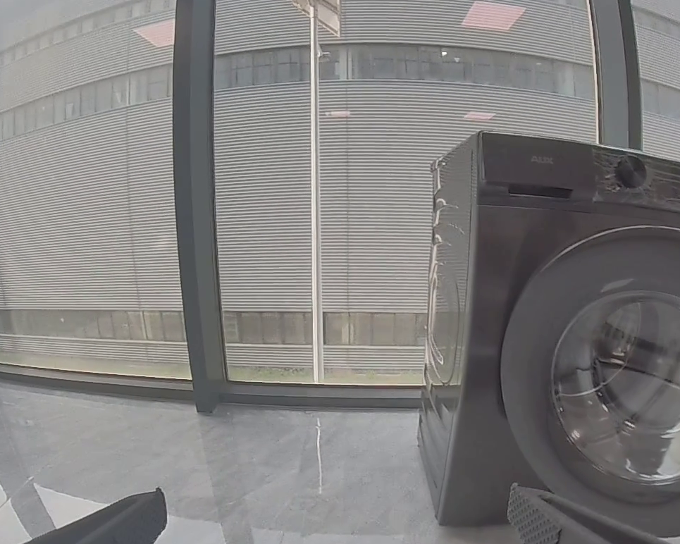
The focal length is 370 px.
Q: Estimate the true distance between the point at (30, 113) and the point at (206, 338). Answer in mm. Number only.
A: 1262
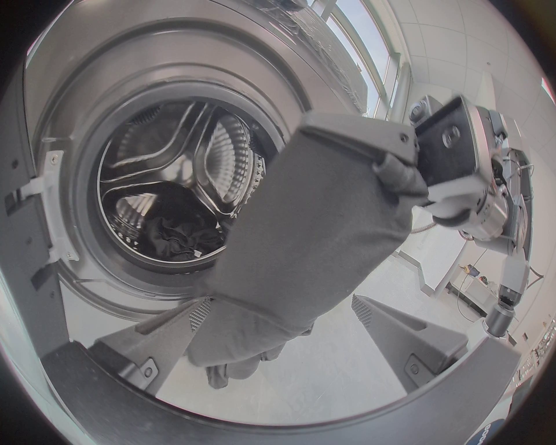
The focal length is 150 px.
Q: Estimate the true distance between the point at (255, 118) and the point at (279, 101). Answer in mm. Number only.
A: 45
